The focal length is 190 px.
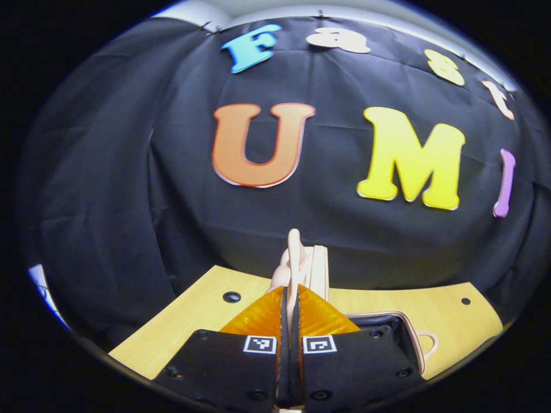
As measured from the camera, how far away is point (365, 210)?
1.365 ft

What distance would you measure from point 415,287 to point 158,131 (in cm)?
105.6

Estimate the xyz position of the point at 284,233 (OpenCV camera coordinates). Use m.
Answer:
(0.023, 0.083, 0.480)

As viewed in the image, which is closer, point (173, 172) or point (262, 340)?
point (262, 340)

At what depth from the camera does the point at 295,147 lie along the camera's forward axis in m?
0.438

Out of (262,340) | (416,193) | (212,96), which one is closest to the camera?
(262,340)

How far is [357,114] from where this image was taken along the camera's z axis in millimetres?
388

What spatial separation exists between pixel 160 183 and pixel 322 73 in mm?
644

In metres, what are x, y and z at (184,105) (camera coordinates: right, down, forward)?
(-0.315, -0.380, 0.463)

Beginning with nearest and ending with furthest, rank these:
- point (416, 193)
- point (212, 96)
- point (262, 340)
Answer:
point (262, 340) < point (416, 193) < point (212, 96)

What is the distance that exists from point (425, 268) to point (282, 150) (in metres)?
0.601

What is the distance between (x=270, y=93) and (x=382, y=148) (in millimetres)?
360

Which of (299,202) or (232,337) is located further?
(299,202)

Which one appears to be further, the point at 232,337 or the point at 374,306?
the point at 374,306

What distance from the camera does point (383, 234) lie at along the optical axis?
0.414m

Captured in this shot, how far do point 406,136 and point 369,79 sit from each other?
231 mm

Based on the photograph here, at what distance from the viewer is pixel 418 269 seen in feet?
1.331

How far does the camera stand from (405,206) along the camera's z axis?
15.17 inches

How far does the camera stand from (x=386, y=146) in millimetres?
378

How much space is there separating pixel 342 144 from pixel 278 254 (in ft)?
1.256

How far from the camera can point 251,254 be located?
0.523m

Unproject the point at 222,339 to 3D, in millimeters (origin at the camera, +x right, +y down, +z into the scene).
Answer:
(-27, 69, 60)

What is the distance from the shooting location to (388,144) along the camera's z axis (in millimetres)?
375
